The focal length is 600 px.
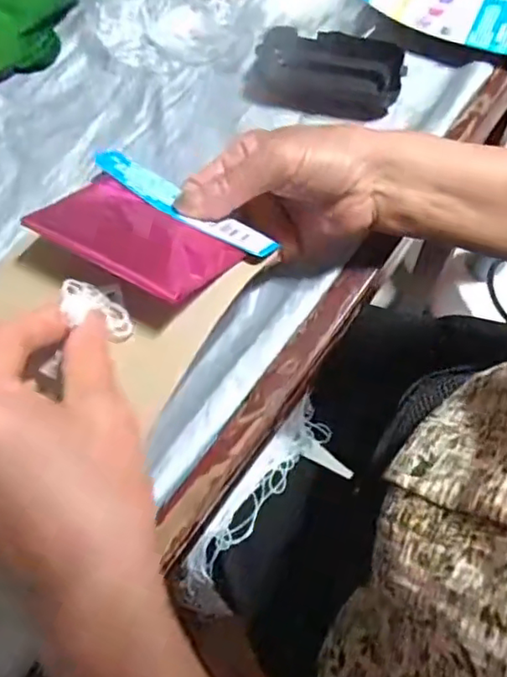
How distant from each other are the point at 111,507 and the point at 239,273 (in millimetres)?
152

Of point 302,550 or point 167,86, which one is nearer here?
point 167,86

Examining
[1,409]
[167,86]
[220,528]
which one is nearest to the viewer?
[1,409]

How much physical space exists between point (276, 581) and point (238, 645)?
0.210ft

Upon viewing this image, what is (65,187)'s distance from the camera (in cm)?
44.9

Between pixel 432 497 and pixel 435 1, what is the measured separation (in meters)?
0.383

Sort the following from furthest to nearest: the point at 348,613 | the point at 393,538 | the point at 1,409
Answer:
1. the point at 348,613
2. the point at 393,538
3. the point at 1,409

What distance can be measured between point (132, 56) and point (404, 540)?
40.4 cm

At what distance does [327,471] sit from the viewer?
616 mm

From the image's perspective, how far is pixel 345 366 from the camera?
0.616 m

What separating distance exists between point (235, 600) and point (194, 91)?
0.440 metres

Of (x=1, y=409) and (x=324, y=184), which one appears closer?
(x=1, y=409)

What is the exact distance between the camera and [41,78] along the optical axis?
48.6cm

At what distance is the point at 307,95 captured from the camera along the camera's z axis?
46.5 cm

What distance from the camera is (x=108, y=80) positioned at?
48.1 centimetres

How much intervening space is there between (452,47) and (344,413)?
35.1cm

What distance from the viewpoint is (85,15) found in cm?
47.9

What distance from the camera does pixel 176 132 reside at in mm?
462

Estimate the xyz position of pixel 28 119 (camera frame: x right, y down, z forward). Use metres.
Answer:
(-0.171, -0.169, 0.476)

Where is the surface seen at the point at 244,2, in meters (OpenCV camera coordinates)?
(-0.006, -0.272, 0.482)

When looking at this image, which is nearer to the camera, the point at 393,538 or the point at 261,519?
the point at 393,538

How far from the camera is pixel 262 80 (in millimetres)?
468

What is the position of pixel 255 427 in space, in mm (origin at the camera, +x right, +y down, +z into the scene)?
(3, 53, 367)
